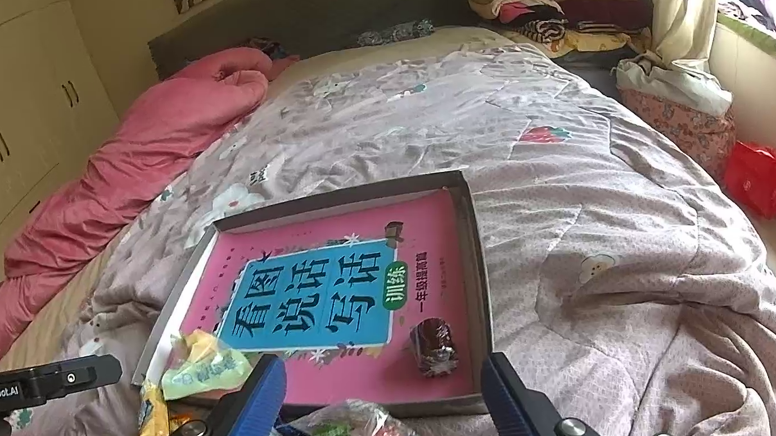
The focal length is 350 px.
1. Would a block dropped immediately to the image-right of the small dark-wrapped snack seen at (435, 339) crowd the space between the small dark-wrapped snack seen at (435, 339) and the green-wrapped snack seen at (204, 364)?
No
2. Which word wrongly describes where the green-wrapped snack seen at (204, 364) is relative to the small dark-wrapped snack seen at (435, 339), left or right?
Right
